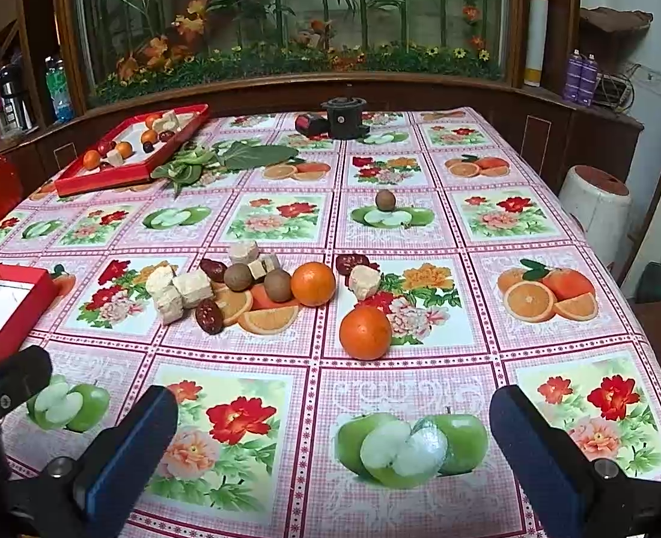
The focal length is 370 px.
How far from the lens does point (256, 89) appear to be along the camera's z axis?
1.138 m

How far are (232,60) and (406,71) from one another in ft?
2.027

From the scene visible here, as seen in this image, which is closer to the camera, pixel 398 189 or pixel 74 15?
pixel 398 189

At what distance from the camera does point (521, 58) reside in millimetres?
1049

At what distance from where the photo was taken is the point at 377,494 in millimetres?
155

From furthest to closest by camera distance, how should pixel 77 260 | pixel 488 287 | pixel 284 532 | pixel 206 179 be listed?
pixel 206 179
pixel 77 260
pixel 488 287
pixel 284 532

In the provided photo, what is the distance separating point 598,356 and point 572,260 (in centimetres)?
10.5

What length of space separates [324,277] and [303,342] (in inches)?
1.82

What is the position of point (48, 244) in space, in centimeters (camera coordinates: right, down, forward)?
(-34.3, -3.4, 35.4)

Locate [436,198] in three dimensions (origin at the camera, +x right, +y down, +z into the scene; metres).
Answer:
(0.112, -0.075, 0.376)

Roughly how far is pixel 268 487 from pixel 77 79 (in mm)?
1579

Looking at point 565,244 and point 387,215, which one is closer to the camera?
point 565,244

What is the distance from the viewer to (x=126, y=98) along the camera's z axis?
1166 millimetres

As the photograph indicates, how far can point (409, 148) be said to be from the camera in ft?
1.617

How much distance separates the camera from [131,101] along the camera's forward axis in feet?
3.751

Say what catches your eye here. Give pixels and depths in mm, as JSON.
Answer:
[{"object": "table", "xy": [517, 223], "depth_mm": 321}, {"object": "white stool", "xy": [598, 205], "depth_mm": 910}]

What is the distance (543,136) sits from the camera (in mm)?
1128

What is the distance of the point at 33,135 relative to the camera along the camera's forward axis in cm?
109.2
